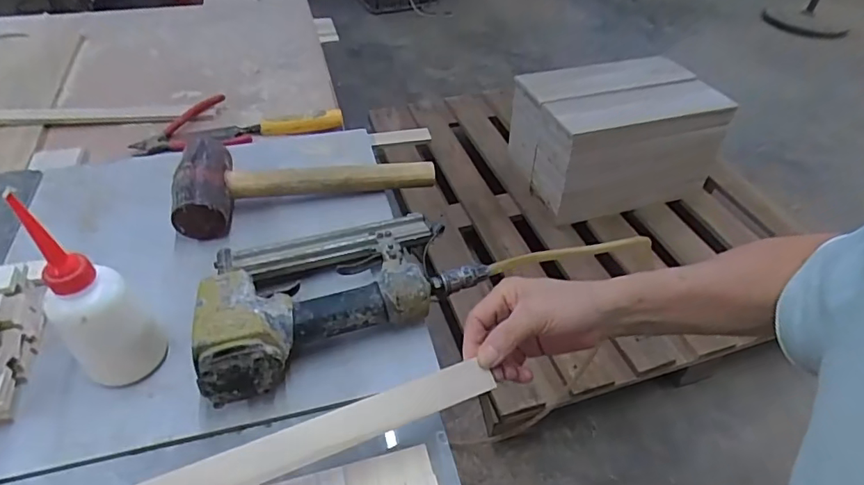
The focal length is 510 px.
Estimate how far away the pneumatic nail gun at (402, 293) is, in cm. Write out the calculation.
Edge pixels: (191, 349), (444, 226)
Real size across the view ≈ 26.0 cm
Apparent size = √((444 − 191)² + (349 − 226)²) = 281 px
Distance from the camera = focal length × real size ÷ apparent size = 510 × 26.0 ÷ 281 = 47.2 cm
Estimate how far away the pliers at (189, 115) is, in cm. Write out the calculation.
Edge pixels: (128, 148), (249, 133)
Real size across the view ≈ 16.3 cm
Apparent size = √((249 − 128)² + (148 − 133)²) = 122 px
Distance from the camera = focal length × real size ÷ apparent size = 510 × 16.3 ÷ 122 = 68.1 cm
